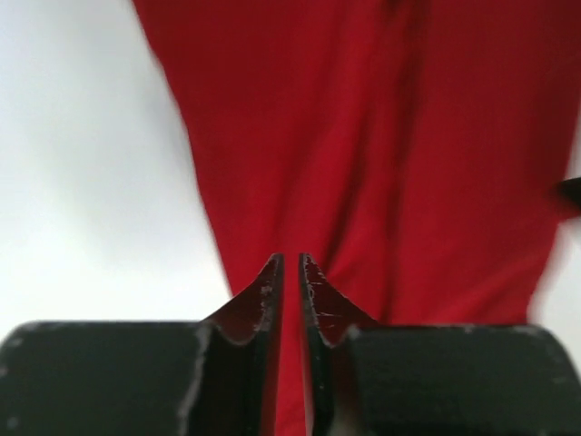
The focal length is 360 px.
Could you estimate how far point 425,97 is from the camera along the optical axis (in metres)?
0.20

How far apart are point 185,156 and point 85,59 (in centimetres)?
6.6

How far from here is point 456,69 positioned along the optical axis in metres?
0.19

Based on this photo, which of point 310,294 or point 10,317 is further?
point 10,317

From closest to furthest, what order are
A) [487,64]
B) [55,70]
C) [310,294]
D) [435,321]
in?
[310,294] → [55,70] → [487,64] → [435,321]

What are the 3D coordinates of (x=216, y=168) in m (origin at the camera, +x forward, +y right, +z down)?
(0.190, -0.041, -0.027)

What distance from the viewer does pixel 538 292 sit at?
10.61 inches

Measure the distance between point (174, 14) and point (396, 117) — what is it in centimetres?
12.4

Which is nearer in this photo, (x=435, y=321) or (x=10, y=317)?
(x=10, y=317)

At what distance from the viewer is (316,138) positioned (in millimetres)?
192

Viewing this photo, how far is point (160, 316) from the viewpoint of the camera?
225 millimetres

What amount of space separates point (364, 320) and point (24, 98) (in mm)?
198

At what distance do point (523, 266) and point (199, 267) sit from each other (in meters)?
0.23

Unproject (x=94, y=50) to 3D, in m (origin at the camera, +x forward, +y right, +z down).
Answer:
(0.172, -0.098, -0.083)

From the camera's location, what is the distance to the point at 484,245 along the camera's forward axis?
23.6 cm

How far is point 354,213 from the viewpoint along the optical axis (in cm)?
21.2

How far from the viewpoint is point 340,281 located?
0.729 ft
